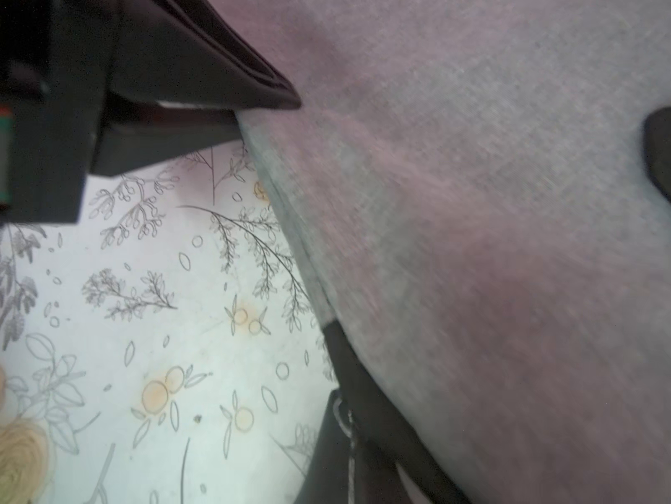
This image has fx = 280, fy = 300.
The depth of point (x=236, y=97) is 9.4 cm.
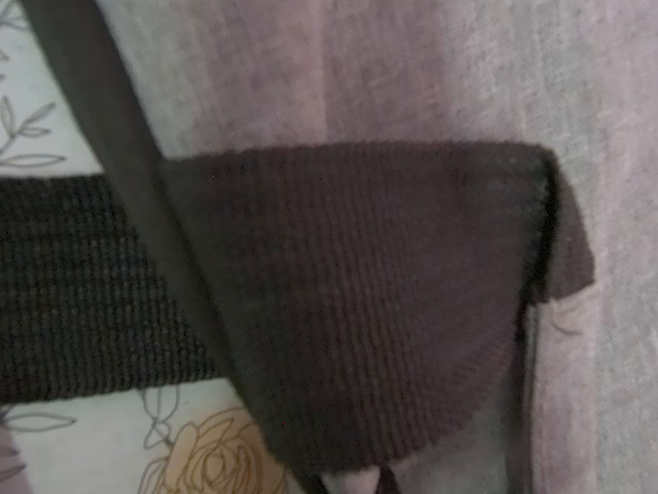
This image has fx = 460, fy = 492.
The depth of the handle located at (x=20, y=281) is 7.5 cm.
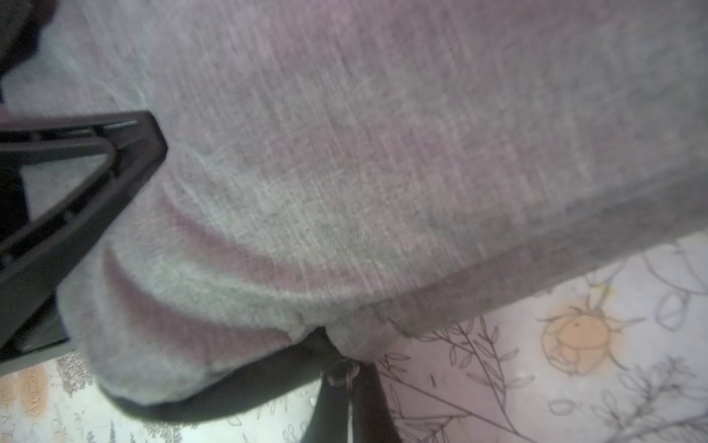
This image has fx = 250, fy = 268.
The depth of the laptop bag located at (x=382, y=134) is 5.4 cm.
